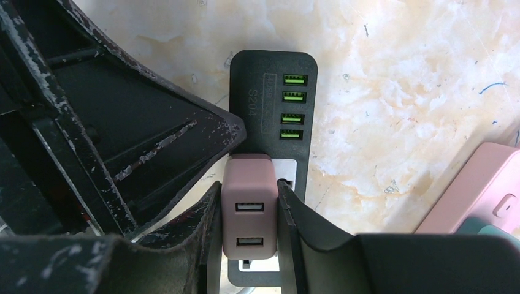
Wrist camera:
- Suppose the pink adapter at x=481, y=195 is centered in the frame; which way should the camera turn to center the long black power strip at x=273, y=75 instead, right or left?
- Left
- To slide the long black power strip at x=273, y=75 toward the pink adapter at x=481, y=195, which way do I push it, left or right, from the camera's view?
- Right
